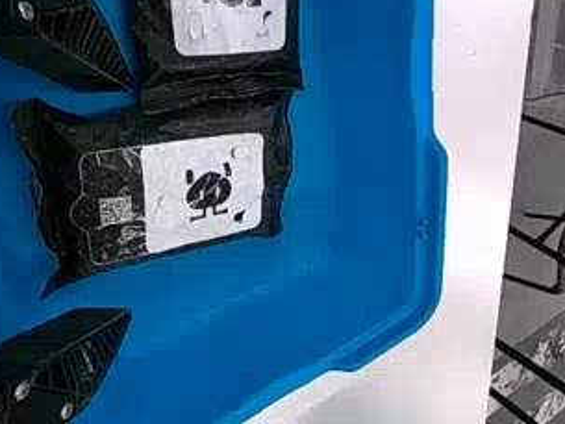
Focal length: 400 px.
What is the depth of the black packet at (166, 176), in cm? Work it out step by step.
Real size ≈ 12.7 cm
Edges: (37, 198), (291, 155)
Size in the image = √((291 − 37)² + (198 − 155)²) = 258 px
Distance = focal length × real size / size in the image = 400 × 12.7 / 258 = 19.7 cm
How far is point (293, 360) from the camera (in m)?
0.234
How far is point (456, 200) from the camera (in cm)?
35.8
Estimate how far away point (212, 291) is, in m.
0.259
